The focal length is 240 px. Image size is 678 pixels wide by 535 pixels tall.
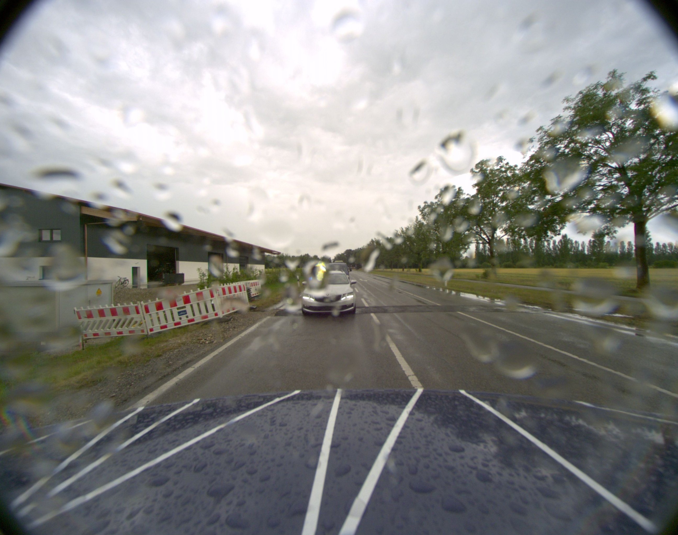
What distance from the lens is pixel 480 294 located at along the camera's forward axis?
14.3 meters

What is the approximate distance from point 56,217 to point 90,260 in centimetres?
451

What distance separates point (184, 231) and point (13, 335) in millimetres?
28787

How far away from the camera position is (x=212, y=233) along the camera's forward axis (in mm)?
35085

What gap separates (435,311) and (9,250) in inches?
1434

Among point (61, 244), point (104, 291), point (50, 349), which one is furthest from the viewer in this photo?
point (61, 244)

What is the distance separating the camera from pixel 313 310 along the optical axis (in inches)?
279

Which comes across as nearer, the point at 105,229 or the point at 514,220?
the point at 514,220

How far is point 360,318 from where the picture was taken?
7.71m

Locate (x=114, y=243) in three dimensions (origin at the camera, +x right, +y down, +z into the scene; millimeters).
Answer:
(-23835, -2853, 25094)

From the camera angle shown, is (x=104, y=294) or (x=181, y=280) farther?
(x=181, y=280)

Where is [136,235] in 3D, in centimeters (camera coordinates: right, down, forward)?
(-2383, -408, 2780)

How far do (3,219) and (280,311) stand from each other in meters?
31.8

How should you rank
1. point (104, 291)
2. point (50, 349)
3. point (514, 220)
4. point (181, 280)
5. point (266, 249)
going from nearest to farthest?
point (50, 349), point (104, 291), point (514, 220), point (181, 280), point (266, 249)

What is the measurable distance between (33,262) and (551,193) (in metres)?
43.1

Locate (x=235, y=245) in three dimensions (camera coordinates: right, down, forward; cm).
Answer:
(-2408, -567, 5480)

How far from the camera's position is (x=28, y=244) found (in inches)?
858

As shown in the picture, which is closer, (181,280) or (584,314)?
(584,314)

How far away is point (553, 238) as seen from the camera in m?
18.0

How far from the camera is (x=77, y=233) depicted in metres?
21.9

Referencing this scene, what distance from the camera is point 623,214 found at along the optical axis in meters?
11.5

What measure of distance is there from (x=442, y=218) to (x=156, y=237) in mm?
35253

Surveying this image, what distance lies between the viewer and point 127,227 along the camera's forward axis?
87.8ft
